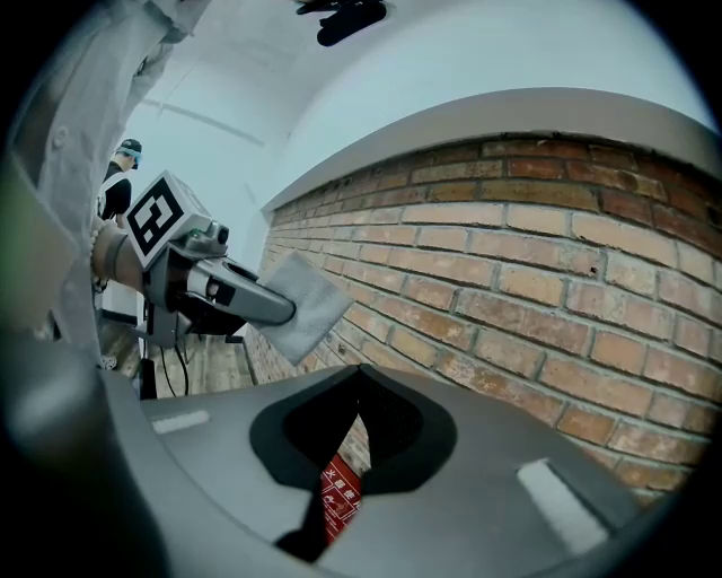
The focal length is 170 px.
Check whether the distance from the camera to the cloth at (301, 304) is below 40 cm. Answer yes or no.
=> Yes.
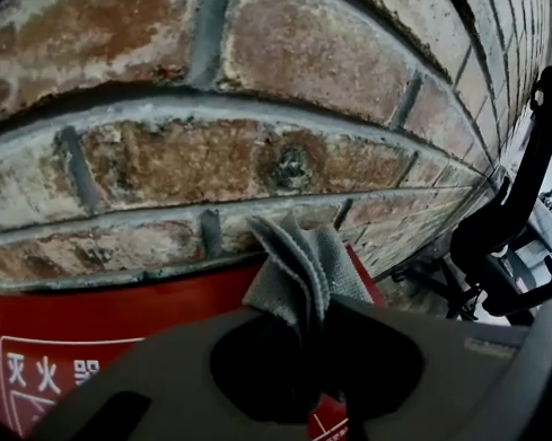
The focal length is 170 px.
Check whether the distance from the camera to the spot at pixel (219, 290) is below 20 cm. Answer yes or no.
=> Yes.
